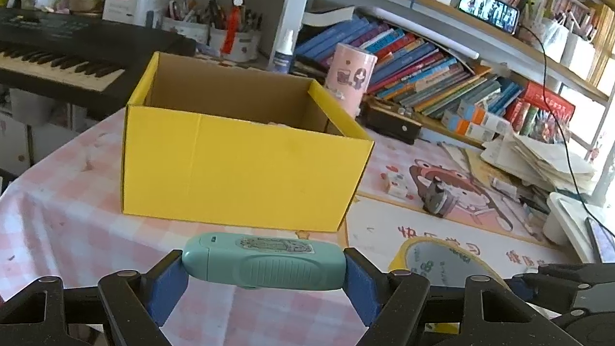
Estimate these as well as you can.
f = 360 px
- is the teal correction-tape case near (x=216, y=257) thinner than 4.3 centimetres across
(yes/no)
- Yes.
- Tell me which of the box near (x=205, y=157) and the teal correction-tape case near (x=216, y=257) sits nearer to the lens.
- The teal correction-tape case.
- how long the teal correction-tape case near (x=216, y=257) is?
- Approx. 5.7 centimetres.
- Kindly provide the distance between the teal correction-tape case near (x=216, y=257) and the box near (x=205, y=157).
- Approx. 20.5 centimetres.
